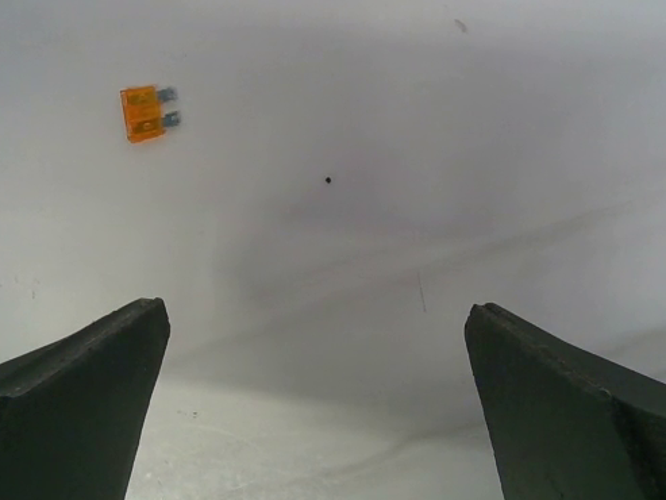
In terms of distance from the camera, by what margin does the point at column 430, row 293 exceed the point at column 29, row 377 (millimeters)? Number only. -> 88
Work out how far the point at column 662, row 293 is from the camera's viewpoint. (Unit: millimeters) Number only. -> 172
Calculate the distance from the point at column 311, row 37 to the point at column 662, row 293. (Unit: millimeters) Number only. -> 146
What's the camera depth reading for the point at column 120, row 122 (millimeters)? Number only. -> 190
